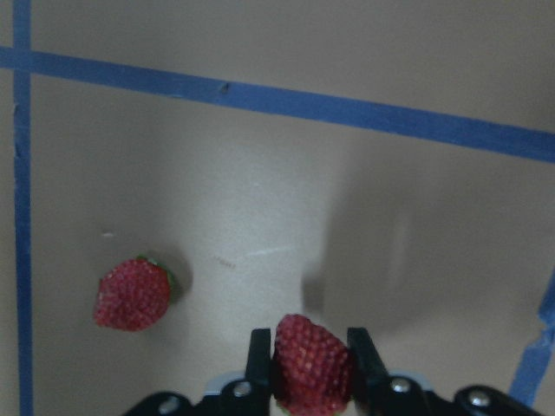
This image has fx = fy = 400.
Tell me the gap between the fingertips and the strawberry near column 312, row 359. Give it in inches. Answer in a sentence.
The fingertips are 1.2 inches from the strawberry near column 312, row 359.

